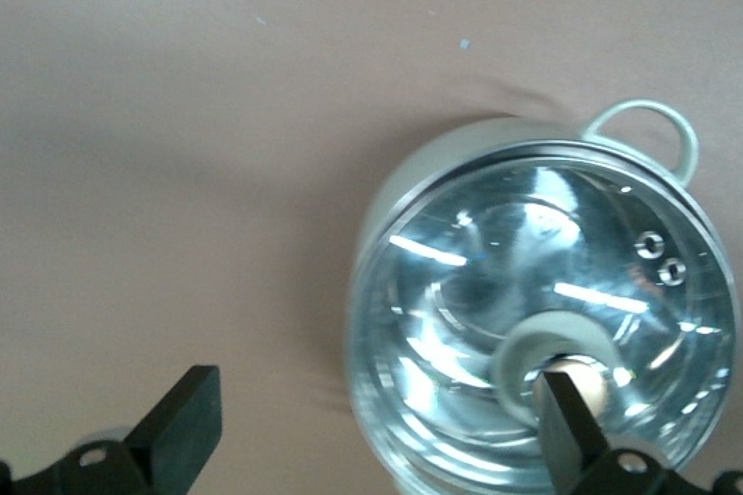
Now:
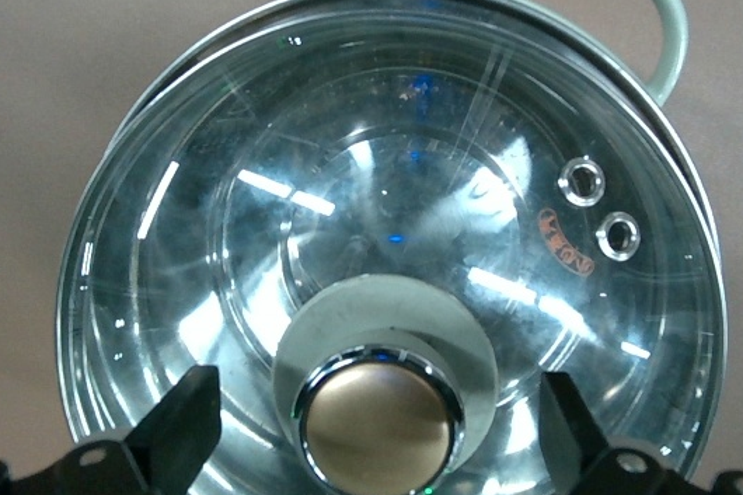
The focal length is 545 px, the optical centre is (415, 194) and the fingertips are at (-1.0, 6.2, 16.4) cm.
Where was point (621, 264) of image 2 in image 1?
[673, 286]
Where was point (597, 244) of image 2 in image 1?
[659, 277]
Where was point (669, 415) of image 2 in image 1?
[706, 368]
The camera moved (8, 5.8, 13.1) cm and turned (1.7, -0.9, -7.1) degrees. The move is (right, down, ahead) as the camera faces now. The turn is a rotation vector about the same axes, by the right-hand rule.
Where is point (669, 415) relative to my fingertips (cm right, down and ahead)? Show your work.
In image 1: (706, 368)
Lens distortion: small, but the shift is too small to rely on once the turn is undone
Estimated depth ≈ 20.4 cm
Right of the camera ≈ 9.6 cm
Down from the camera ≈ 8.4 cm
From the fingertips = (right, down, depth) − fingertips = (9.6, 8.4, 20.4) − (-1.0, 6.2, 16.4) = (10.6, 2.2, 4.0) cm
Is that point where the fingertips would close? no
